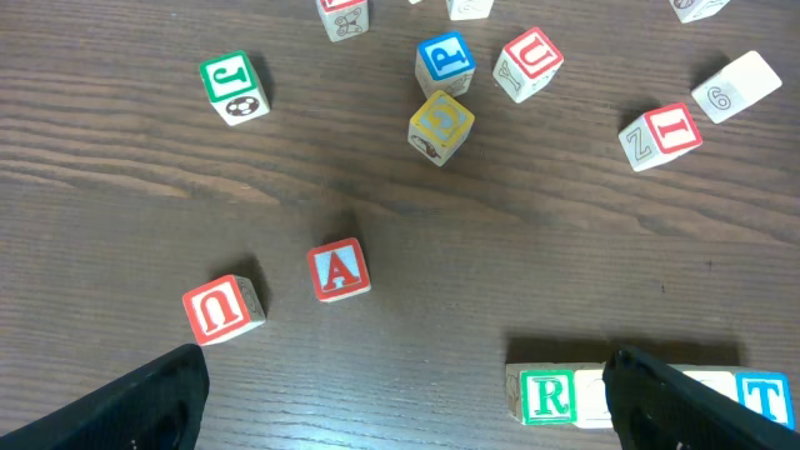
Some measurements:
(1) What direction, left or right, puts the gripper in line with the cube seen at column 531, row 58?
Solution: right
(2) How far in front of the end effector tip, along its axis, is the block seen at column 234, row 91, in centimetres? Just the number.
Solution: 19.2
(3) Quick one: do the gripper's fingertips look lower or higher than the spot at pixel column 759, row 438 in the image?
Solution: higher
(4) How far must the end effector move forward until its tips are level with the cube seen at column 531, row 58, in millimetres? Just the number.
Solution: 212
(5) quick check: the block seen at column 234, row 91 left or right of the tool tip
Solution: left
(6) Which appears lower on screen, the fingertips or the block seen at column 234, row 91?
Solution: the fingertips
